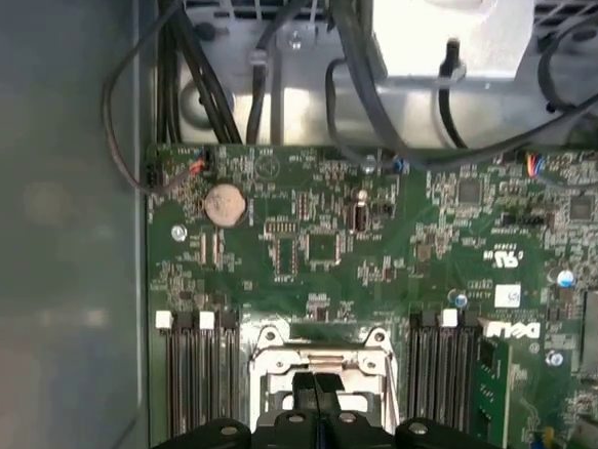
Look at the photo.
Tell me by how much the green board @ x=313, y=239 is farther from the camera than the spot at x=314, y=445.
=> My estimate is 11.2 cm.
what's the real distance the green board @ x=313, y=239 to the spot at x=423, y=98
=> 9.6 cm or so.
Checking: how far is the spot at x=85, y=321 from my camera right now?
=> It's roughly 14.8 cm from the lens.
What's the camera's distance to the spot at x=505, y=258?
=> 21.2 cm or so.
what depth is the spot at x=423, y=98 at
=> Maybe 21.9 cm.
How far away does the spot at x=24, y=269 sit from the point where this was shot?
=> 11.2 cm or so.
